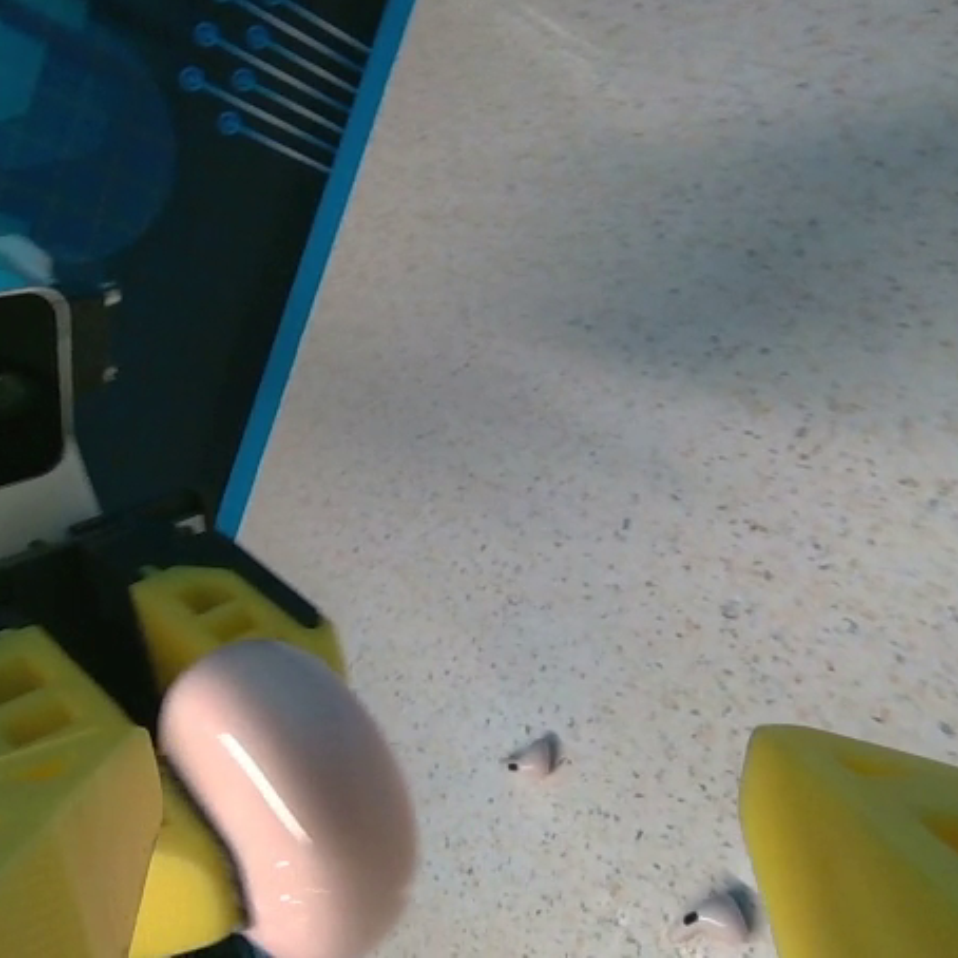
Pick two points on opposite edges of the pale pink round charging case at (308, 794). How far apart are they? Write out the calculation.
Real size ~ 2.7 cm
Edge pixels: (220, 836), (392, 755)
Size in the image = sqrt((392 - 220)**2 + (836 - 755)**2) = 190 px
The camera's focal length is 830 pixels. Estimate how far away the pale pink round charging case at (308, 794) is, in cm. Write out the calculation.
Depth = focal length * real size / size in the image = 830 * 2.7 / 190 = 11.8 cm
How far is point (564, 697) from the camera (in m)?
0.365
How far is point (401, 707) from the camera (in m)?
0.455
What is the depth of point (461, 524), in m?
0.453
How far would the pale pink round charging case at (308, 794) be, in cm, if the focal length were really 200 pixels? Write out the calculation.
Depth = focal length * real size / size in the image = 200 * 2.7 / 190 = 2.8 cm
